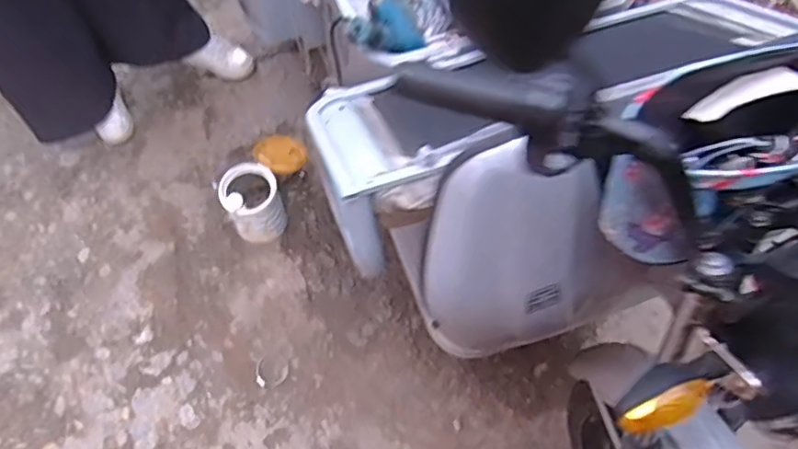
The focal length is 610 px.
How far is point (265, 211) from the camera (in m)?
1.393
